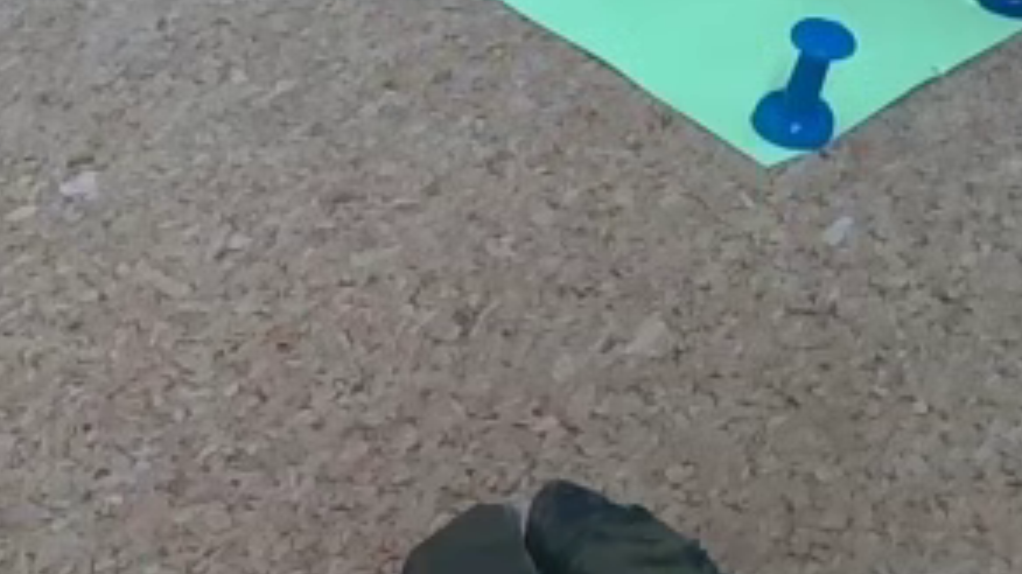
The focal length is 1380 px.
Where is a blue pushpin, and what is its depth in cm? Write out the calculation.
Position in the image: (789, 120)
Edges: (783, 145), (839, 24)
Apparent span = √((839 − 783)² + (145 − 24)²) = 133 px
Real span ≈ 1.4 cm
Depth = focal length × real span / apparent span = 1380 × 1.4 / 133 = 14.5 cm
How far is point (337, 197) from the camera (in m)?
0.141
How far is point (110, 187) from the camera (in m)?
0.143
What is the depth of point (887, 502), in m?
0.113
